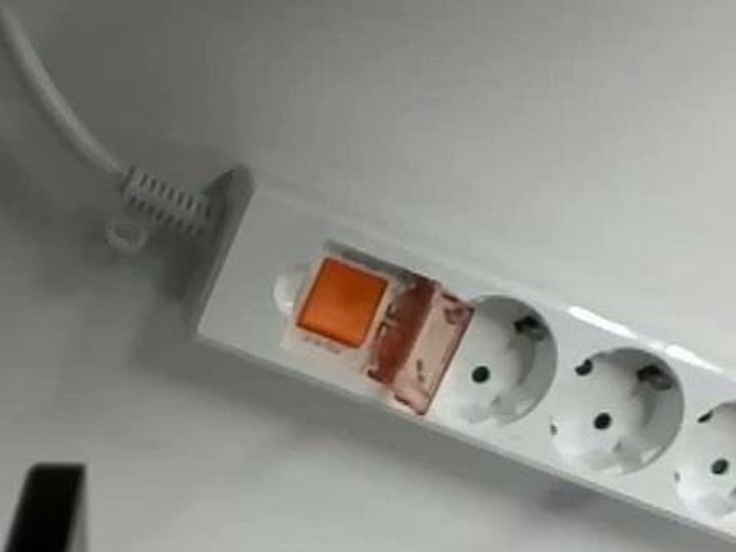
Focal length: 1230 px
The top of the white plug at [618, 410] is 3.7cm above the table.
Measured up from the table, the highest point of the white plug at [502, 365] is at 3.8cm.
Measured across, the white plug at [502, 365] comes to 2.9cm.
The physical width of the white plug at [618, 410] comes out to 3.7cm.
